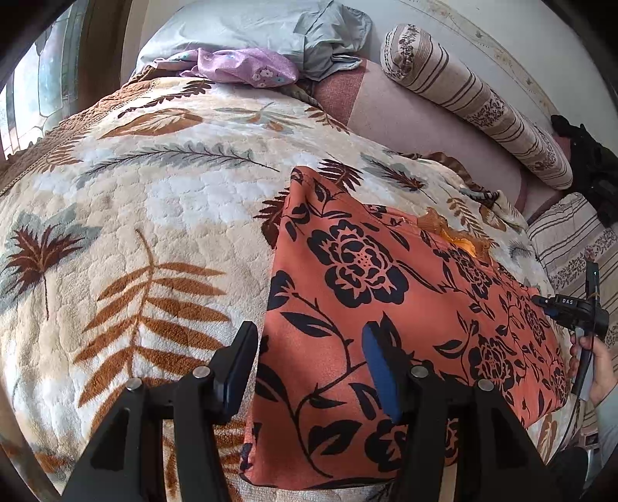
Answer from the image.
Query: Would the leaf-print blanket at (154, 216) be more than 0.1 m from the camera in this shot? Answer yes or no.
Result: Yes
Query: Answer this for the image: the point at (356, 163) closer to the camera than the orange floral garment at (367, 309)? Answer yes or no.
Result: No
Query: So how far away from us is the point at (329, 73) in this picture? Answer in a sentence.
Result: Along the camera's viewing axis, the point at (329, 73) is 0.435 m out.
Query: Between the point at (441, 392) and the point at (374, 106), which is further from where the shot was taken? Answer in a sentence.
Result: As for the point at (374, 106) and the point at (441, 392), the farther away is the point at (374, 106).
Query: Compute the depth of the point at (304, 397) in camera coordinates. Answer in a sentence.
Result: Measured from the camera, the point at (304, 397) is 0.104 m away.
